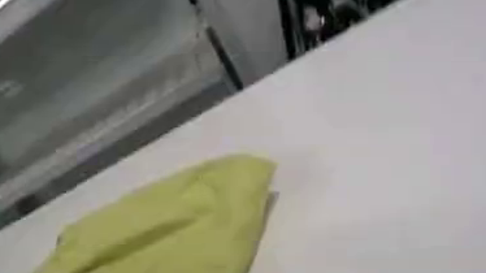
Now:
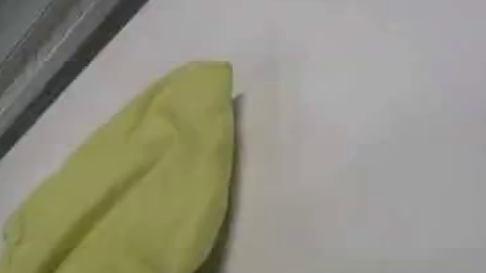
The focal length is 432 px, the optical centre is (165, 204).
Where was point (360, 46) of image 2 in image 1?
[435, 166]
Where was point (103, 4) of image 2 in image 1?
[186, 89]
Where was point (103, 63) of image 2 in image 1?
[185, 133]
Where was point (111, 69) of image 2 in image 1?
[192, 140]
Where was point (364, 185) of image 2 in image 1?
out of view
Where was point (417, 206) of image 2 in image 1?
out of view
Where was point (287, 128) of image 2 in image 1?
[358, 217]
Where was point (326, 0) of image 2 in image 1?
[408, 126]
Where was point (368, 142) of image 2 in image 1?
[433, 241]
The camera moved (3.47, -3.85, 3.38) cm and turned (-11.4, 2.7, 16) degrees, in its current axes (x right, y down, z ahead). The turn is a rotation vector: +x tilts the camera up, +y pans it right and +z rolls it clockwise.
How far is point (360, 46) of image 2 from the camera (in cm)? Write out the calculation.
In image 1: (435, 166)
Lens distortion: small
With the camera's turn undone = (435, 166) rotated by (11.4, -2.7, -16) degrees = (388, 6)
Shift in y = 6 - 46 = -40 px
Pixels from centre = 6 - 204 = -198 px
Depth = (focal length * move down - pixels from centre * move ahead) / shift = (432 * (-3.85) - (-198) * 3.38) / (-40) = (-1663.2 - (-669.24)) / (-40) = -993.96 / (-40) = 24.8 cm
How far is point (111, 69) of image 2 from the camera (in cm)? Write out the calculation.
In image 1: (192, 140)
Lens distortion: small
With the camera's turn undone = (192, 140) rotated by (11.4, -2.7, -16) degrees = (141, 47)
Shift in x = 141 - 111 = 30 px
Pixels from centre = 141 - 165 = -24 px
Depth = (focal length * move right - pixels from centre * move ahead) / shift = (432 * 3.47 - (-24) * 3.38) / 30 = (1499.04 - (-81.12)) / 30 = 1580.16 / 30 = 52.7 cm
